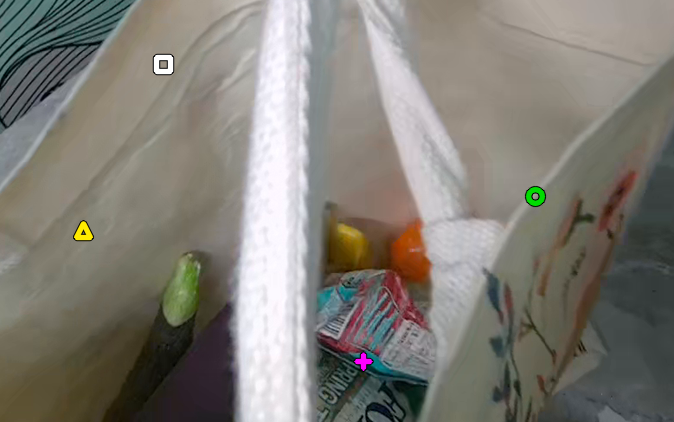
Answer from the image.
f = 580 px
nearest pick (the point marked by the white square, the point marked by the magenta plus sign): the point marked by the white square
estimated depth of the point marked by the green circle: 135 millimetres
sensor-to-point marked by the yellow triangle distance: 212 millimetres
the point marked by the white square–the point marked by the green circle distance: 137 millimetres
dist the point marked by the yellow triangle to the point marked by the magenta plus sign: 184 millimetres
